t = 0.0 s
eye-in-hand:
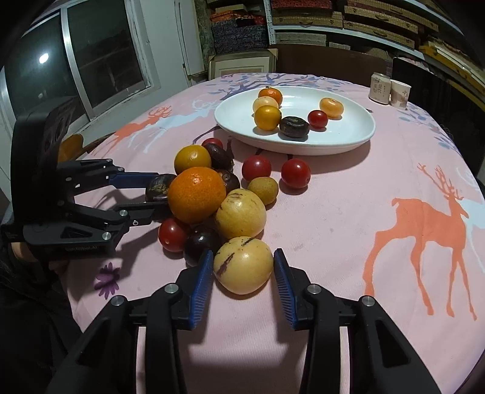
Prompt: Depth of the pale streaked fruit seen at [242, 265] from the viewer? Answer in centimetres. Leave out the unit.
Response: 10.8

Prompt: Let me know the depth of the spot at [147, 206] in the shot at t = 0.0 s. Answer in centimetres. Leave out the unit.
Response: 14.7

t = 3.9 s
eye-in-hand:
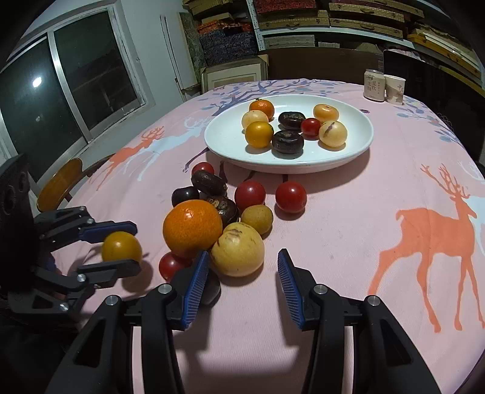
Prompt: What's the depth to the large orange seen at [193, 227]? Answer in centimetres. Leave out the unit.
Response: 12.2

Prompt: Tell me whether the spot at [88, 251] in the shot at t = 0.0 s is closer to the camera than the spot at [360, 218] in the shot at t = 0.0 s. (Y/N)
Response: Y.

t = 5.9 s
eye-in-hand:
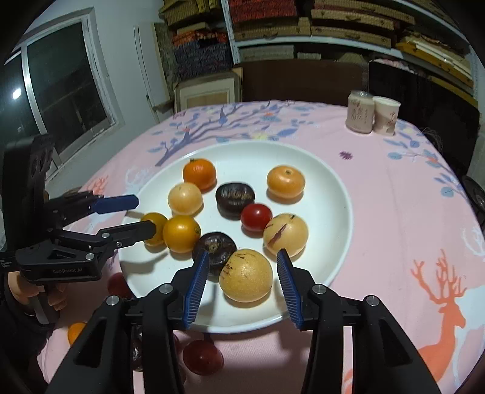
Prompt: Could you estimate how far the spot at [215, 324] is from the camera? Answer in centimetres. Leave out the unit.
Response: 11.0

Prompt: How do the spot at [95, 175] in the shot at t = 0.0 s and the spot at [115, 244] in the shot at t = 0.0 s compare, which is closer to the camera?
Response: spot at [115, 244] in the shot at t = 0.0 s

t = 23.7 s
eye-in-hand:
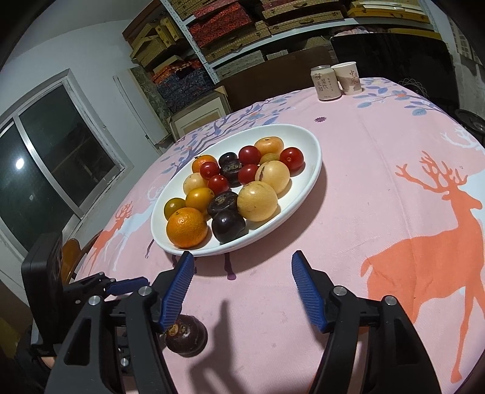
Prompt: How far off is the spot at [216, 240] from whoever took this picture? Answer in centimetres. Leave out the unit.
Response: 20.3

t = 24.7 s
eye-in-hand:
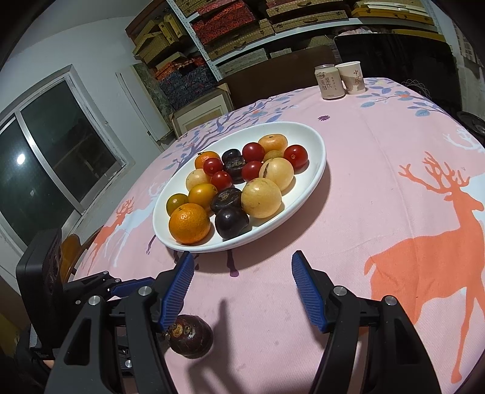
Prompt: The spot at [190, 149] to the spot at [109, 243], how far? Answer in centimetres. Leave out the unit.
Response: 35.5

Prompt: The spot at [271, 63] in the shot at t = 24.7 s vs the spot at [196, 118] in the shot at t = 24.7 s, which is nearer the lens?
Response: spot at [271, 63] in the shot at t = 24.7 s

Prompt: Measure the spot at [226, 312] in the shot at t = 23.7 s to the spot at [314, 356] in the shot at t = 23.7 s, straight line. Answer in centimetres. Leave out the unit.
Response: 8.4

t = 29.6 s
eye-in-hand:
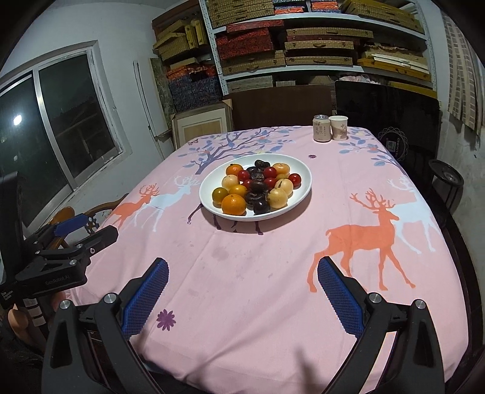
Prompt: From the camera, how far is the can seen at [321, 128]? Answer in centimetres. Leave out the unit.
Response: 57.0

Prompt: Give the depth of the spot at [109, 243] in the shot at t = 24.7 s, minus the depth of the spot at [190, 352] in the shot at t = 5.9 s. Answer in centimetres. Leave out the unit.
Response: 23.2

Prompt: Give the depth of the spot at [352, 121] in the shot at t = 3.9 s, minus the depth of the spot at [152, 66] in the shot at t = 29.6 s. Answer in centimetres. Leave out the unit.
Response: -102.3

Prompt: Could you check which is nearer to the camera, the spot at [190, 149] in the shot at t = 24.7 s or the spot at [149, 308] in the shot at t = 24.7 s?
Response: spot at [149, 308] in the shot at t = 24.7 s

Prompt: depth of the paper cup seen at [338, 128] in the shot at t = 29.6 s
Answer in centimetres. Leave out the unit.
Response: 55.6

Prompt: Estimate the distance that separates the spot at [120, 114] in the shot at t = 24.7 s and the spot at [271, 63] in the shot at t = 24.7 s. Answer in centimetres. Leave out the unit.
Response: 125.6

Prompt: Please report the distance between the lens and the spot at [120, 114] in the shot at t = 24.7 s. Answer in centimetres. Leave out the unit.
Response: 116.3

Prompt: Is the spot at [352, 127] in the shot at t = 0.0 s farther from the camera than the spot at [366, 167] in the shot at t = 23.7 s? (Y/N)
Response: Y.

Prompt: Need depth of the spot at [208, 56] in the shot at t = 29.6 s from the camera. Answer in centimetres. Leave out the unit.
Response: 156.5

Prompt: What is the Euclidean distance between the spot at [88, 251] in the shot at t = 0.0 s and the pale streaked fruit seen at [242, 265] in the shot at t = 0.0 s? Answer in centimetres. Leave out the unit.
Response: 10.9

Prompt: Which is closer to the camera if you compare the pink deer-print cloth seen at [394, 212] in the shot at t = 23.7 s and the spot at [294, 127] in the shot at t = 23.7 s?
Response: pink deer-print cloth seen at [394, 212] in the shot at t = 23.7 s

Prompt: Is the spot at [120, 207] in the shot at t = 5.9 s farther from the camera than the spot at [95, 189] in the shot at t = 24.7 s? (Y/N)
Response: N.

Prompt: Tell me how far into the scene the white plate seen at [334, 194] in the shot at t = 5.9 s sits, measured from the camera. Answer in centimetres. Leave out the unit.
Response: 18.5

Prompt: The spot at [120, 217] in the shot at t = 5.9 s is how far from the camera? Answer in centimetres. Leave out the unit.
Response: 25.5

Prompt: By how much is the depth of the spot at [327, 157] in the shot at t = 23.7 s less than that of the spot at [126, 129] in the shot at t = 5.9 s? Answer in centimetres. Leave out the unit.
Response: 92.5

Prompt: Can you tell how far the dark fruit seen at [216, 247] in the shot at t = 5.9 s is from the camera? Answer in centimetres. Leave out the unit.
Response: 15.9

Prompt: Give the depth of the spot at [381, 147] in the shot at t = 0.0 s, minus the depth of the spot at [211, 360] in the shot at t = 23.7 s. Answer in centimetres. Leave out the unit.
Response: 10.9

